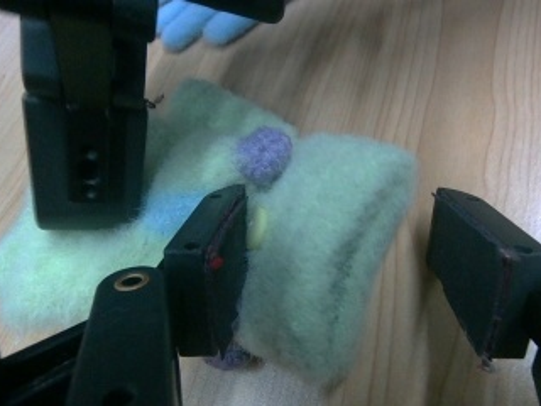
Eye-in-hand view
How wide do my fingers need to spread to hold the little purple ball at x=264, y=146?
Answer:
Side to side, the width of the little purple ball at x=264, y=146 is about 0.016 metres.
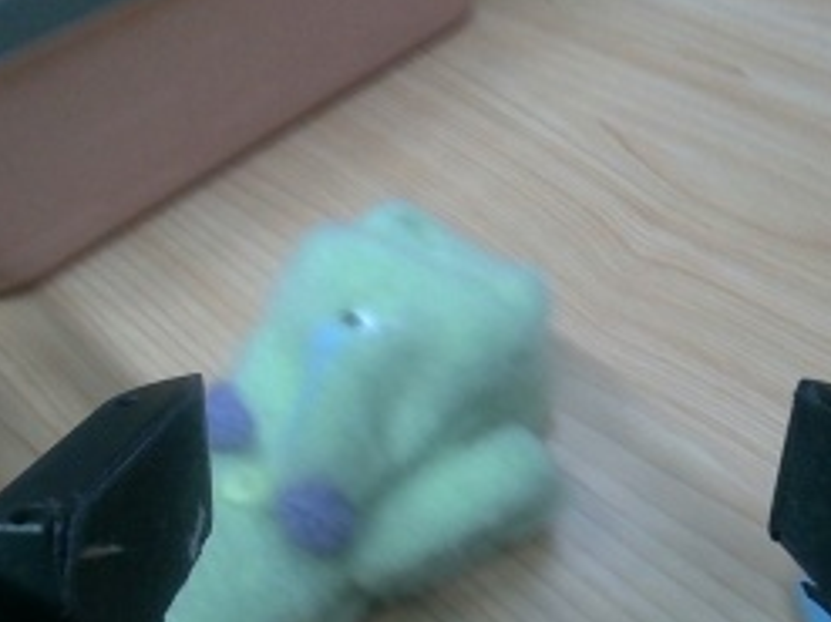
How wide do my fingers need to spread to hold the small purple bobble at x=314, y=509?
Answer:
Side to side, the width of the small purple bobble at x=314, y=509 is about 0.017 metres.
